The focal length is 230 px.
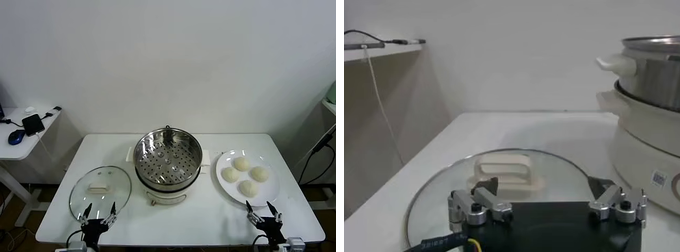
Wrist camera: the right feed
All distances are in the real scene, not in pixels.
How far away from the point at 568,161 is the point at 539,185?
0.12 meters

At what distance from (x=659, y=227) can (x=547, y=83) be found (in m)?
0.47

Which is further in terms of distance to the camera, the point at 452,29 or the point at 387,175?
the point at 387,175

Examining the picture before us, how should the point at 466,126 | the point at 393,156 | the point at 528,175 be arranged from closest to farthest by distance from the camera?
the point at 528,175
the point at 466,126
the point at 393,156

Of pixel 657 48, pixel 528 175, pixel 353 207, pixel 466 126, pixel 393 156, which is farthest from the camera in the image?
pixel 353 207

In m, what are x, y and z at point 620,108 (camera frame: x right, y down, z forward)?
(0.160, -0.026, 0.317)

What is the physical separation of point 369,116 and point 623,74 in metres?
0.82

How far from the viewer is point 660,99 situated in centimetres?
25.4

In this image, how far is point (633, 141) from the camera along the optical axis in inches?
12.30

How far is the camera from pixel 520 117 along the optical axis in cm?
65.7

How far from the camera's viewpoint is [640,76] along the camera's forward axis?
0.919 ft

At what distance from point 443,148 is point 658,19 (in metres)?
0.62

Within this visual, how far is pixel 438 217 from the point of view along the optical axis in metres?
0.33

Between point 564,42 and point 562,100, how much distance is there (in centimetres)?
16.4

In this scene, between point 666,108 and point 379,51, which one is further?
point 379,51

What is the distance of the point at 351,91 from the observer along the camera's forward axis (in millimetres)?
779

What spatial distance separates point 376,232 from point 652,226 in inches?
14.43

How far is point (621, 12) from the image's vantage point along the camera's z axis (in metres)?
0.55

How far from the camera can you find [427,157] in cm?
48.6

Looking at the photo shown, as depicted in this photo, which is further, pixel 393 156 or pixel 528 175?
pixel 393 156

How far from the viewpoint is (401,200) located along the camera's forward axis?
0.37m

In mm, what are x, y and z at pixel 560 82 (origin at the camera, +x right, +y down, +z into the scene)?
(142, -128, 654)

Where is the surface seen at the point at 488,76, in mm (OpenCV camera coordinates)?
(-70, -149, 687)
